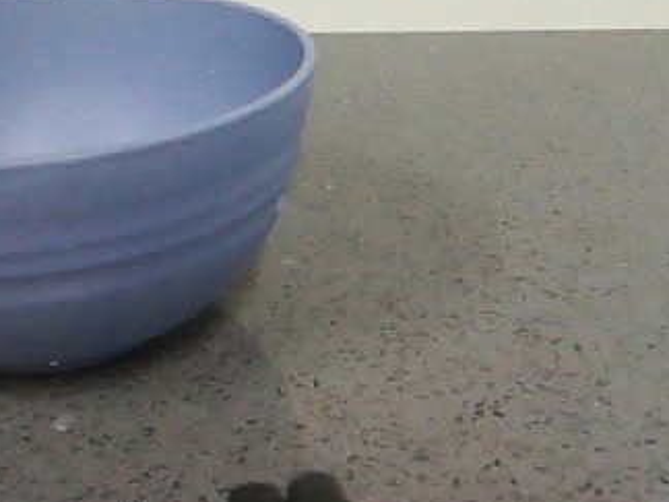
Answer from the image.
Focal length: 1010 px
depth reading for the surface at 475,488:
221 millimetres
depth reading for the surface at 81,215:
202 millimetres
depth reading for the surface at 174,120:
327 millimetres
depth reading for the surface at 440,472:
226 millimetres
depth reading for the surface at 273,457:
229 millimetres
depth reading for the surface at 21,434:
236 millimetres
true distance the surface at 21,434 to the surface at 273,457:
61 millimetres
